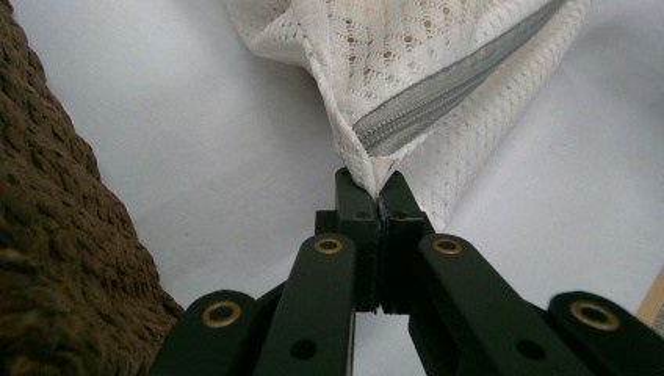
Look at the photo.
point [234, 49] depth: 0.20 metres
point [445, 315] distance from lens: 0.06 metres
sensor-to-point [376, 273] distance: 0.09 metres
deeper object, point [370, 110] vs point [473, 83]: point [473, 83]
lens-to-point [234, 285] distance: 0.15 metres
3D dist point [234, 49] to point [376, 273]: 0.17 metres
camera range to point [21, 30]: 0.17 metres
